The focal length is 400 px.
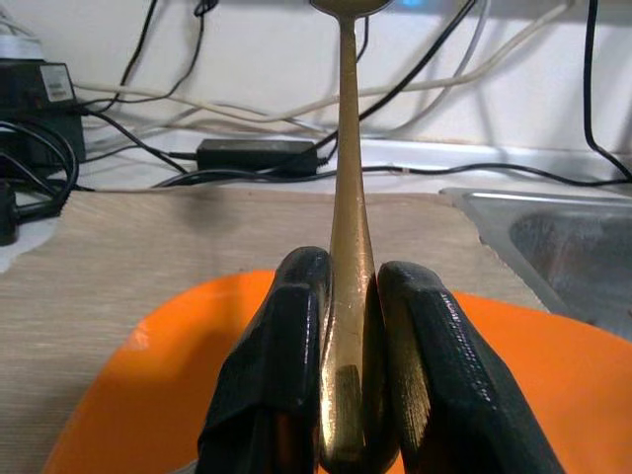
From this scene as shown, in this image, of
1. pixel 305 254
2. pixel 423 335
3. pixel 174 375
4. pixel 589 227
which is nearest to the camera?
pixel 423 335

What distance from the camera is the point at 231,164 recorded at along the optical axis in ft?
1.451

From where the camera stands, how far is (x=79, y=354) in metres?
0.191

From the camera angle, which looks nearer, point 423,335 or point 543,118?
point 423,335

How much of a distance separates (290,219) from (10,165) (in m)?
0.249

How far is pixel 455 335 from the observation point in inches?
2.59

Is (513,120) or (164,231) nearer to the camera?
(164,231)

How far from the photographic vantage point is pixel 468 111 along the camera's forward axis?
0.489 metres

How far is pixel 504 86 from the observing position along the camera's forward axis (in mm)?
474

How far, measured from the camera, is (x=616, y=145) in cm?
50.5

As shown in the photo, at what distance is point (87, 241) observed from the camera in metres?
0.295

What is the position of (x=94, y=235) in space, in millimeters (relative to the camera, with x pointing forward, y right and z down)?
(302, -175, -3)

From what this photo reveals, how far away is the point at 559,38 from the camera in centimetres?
44.7

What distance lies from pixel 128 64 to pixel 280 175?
0.221 meters

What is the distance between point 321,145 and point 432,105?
0.493 ft

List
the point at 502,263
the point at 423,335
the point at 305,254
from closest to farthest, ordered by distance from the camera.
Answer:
the point at 423,335 < the point at 305,254 < the point at 502,263

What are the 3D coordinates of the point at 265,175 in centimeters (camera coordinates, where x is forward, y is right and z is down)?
(43.7, -6.4, -7.0)

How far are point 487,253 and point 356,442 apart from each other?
26.4 centimetres

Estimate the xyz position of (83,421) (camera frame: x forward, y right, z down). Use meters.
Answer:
(0.140, -0.085, 0.064)

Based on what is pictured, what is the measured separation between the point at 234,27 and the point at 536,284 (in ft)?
1.311

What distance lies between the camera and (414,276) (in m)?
0.085

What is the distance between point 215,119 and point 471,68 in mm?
302

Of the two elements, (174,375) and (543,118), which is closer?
(174,375)
